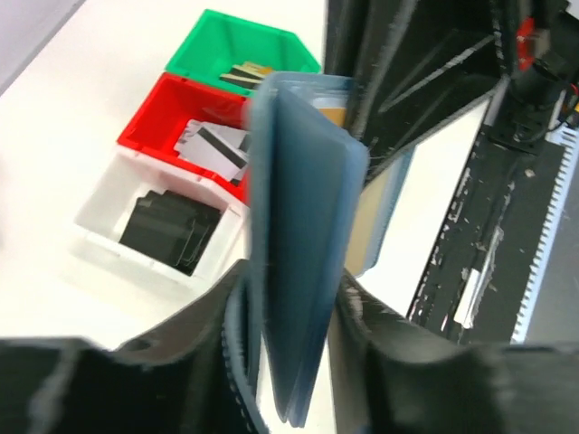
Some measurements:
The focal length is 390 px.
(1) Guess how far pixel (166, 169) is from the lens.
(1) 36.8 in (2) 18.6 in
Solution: (2)
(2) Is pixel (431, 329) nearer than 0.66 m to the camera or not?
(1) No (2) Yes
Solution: (2)
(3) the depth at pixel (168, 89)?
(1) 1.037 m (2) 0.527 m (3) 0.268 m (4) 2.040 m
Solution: (2)
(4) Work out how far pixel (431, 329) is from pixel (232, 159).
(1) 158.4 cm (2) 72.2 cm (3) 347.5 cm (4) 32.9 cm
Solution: (4)
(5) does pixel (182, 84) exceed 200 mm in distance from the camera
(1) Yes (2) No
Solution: (1)
